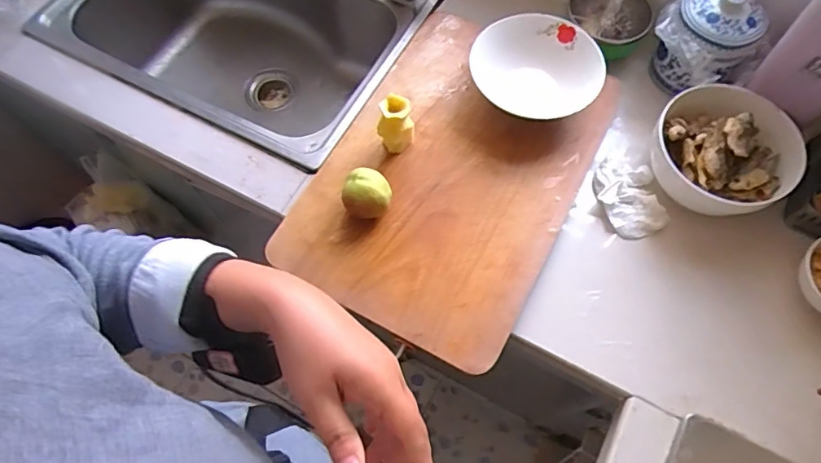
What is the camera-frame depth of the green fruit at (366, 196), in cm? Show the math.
Opposite edges: (366, 167), (366, 219)
True size across the view: about 6.5 cm
Apparent size = 219 - 167 = 52 px
Focal length: about 520 px
Distance from the camera = focal length * true size / apparent size = 520 * 6.5 / 52 = 65.0 cm
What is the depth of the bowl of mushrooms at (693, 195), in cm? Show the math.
Opposite edges: (650, 152), (806, 152)
True size across the view: about 20.1 cm
Apparent size = 806 - 650 = 156 px
Distance from the camera = focal length * true size / apparent size = 520 * 20.1 / 156 = 67.0 cm
